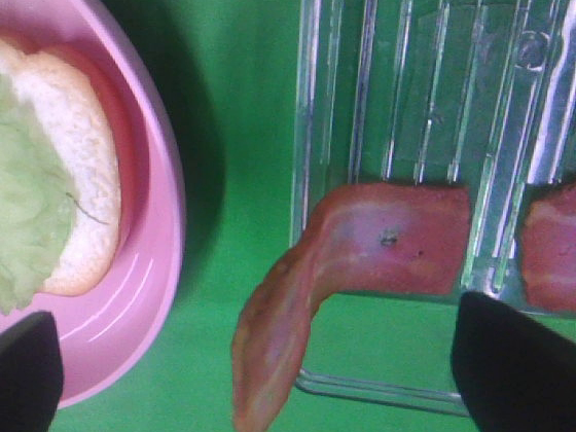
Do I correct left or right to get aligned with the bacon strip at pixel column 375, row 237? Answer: Right
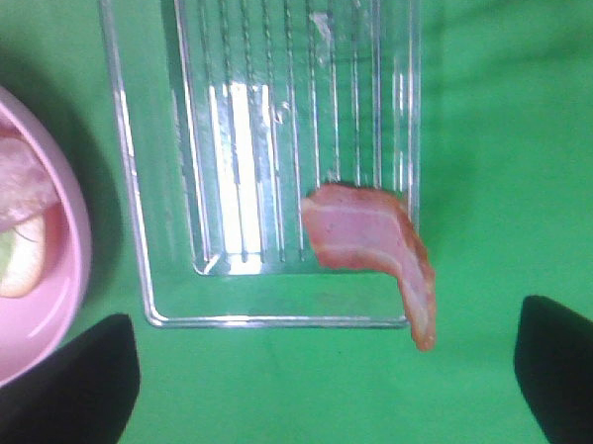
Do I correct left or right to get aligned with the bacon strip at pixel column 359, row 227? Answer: Right
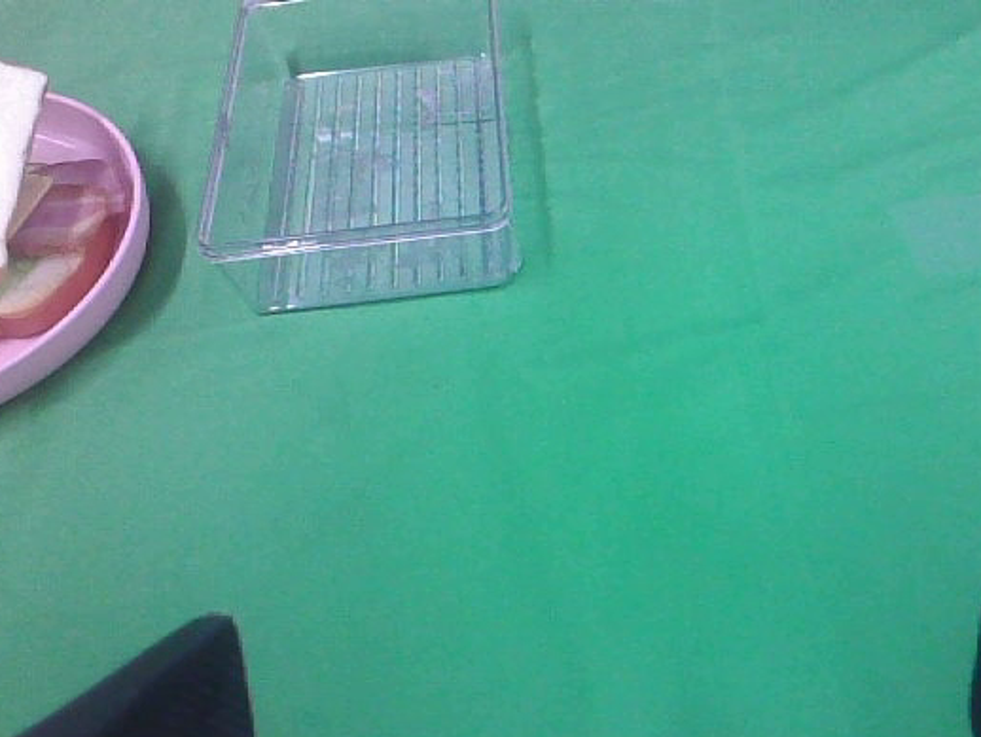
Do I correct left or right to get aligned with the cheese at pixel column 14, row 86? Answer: Left
